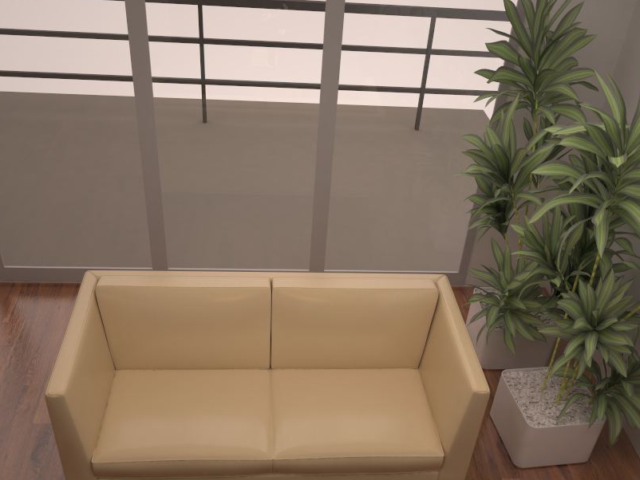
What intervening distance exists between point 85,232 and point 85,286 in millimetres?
1243

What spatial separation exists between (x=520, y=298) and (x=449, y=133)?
1107 mm

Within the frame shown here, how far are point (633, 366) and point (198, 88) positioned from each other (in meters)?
2.67

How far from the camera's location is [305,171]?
14.2ft

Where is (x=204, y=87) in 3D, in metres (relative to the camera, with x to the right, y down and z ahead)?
(-0.63, -0.83, 4.01)

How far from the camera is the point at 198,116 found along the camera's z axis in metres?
4.09

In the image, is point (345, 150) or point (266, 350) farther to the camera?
point (345, 150)

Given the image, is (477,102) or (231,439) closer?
(231,439)

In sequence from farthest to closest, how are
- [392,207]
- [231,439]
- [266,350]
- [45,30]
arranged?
[392,207], [45,30], [266,350], [231,439]

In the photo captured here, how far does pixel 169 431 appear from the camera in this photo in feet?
9.90

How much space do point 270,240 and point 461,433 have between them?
202cm

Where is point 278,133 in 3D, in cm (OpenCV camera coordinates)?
(-24, -61, 418)

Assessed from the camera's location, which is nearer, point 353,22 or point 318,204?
point 353,22

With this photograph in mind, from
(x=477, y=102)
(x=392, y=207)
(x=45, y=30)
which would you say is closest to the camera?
(x=45, y=30)

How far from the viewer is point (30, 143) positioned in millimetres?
4107

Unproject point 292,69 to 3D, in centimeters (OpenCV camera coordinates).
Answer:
(-15, -92, 399)

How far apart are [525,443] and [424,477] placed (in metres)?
0.63

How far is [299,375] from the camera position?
134 inches

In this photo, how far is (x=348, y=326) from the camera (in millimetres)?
3359

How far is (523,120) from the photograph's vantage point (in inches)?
168

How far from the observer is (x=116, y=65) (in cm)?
392

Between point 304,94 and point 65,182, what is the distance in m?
1.50

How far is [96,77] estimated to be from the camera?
3.94 m
